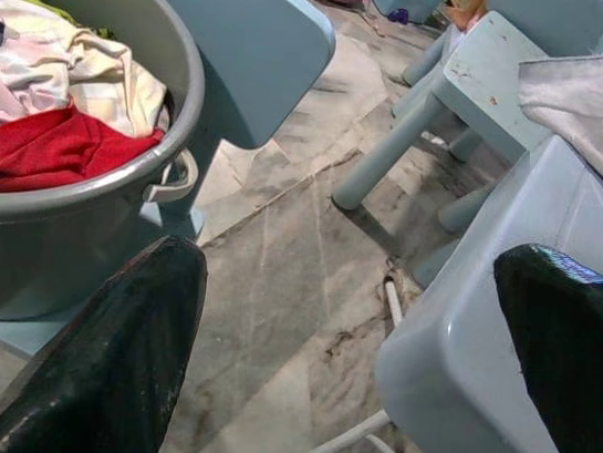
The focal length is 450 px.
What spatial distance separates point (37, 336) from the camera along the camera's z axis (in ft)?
1.782

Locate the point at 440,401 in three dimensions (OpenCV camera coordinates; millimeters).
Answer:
(52, 66, 165)

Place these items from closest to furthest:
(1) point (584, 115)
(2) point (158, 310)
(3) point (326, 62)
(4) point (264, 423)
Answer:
(2) point (158, 310)
(1) point (584, 115)
(3) point (326, 62)
(4) point (264, 423)

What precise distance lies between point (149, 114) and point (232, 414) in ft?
2.172

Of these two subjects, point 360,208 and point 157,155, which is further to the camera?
point 360,208

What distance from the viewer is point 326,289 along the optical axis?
111.2 centimetres

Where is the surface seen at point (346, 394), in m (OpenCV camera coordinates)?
(0.102, 0.377, 0.989)

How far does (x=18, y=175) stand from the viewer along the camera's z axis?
1.032 ft

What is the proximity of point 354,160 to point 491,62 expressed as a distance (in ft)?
1.619

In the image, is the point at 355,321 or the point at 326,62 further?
the point at 355,321

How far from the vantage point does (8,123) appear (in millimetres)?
332

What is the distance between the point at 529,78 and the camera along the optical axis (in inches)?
13.24

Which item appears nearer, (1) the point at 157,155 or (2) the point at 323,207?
(1) the point at 157,155

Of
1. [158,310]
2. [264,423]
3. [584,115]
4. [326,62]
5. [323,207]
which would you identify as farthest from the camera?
[323,207]

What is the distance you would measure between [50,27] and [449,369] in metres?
0.437

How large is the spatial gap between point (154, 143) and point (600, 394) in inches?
13.68

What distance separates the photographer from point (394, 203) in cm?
138.1

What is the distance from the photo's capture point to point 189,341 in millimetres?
94

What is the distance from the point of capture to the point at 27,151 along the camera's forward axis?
0.328 metres

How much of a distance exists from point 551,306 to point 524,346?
1.6 centimetres

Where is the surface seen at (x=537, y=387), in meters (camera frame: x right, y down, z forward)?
(0.047, 0.032, 0.086)

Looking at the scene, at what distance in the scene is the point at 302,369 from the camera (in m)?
0.979

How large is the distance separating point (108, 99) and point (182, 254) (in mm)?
361
